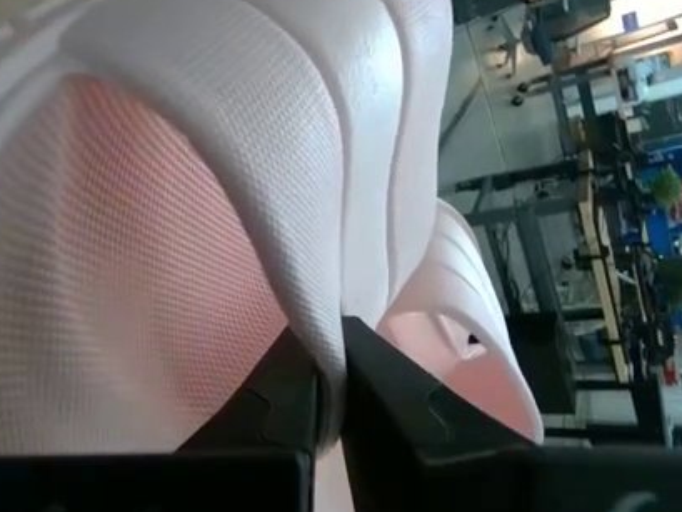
Tell me if pixel x=599, y=242 is beyond 7 metres from the camera. True or false?
False
Please verify whether the lens is less than 5 metres from pixel x=641, y=379. True or false?
True
Can you tell how far pixel x=522, y=64 is from the camera (m)?
4.46
Is the gap between the camera and pixel x=536, y=224 smaller than 8.2 metres? True or false?
True
Please tell me the depth of pixel x=457, y=190 as seen from the camera. Measure in m.
3.69
How far are pixel x=536, y=224 and pixel x=599, y=242 from each other (m)?
0.35
Relative to the camera, is pixel x=629, y=74 farther off than pixel x=464, y=2? True or false?
True
Based on this photo, what's the distance between pixel x=464, y=2 and pixel x=629, y=74 (m)?
1.98
